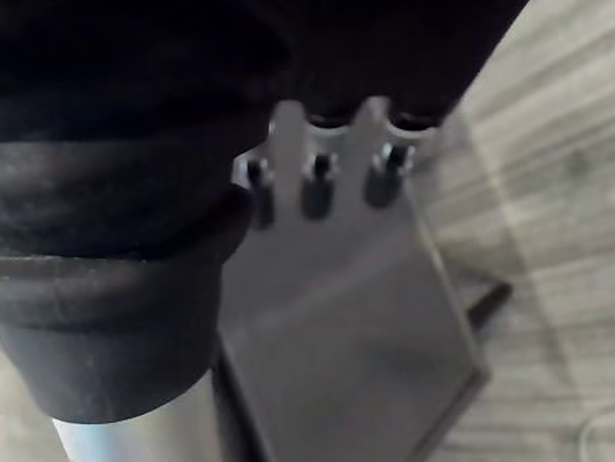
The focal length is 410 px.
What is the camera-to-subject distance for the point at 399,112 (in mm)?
117

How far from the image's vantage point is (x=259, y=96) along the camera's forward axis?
0.203 feet

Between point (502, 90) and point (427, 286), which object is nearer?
point (427, 286)

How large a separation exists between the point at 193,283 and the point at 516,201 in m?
0.66

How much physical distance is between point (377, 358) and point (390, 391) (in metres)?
0.04

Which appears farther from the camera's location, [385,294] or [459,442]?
[459,442]

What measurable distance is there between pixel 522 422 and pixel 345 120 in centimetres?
79.4

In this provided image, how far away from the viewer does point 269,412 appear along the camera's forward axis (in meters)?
0.31

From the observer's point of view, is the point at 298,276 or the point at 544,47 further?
the point at 544,47

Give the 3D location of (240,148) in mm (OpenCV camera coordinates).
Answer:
(-11, -13, 64)

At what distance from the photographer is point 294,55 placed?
66 mm

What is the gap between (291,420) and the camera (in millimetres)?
317

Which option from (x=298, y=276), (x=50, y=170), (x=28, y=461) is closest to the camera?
(x=50, y=170)

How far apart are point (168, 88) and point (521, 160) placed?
0.65 metres

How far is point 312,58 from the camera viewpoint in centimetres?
8.0

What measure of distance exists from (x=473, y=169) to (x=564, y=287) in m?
0.22

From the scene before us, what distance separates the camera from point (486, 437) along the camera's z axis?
30.81 inches

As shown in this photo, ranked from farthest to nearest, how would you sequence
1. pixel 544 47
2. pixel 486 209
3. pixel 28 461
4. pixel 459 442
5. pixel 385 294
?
pixel 459 442
pixel 486 209
pixel 544 47
pixel 385 294
pixel 28 461

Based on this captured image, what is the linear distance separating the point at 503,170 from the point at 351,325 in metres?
0.39

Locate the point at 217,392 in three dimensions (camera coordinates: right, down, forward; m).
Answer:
(-0.064, 0.115, 0.286)

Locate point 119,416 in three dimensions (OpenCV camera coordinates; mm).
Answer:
(-31, 30, 65)

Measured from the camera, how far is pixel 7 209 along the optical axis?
4.5cm

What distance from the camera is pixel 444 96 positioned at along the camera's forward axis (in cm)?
10.6
